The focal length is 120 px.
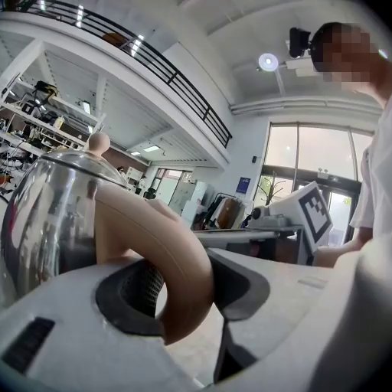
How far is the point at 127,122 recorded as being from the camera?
9.943 ft

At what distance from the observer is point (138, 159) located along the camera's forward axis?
5.70 m

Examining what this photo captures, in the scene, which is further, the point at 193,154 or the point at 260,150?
the point at 193,154

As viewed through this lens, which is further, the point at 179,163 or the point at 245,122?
the point at 179,163

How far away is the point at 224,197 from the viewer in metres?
3.23

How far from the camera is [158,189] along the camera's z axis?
5.53m

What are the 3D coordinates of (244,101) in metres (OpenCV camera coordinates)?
(2.012, -3.700, 3.687)

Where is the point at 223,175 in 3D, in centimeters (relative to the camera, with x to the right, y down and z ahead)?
(89.4, -68.6, 373.6)

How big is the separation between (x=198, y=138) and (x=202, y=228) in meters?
2.35

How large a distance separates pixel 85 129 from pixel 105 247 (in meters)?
6.99

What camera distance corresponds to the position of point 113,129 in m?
3.71

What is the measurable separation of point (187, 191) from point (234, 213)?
5.874ft

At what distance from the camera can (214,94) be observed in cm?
308.7

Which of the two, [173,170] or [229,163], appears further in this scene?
[173,170]

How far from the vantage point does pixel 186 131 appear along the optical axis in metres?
2.39

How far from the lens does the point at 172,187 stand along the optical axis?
5.09m

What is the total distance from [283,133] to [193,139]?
3169 millimetres
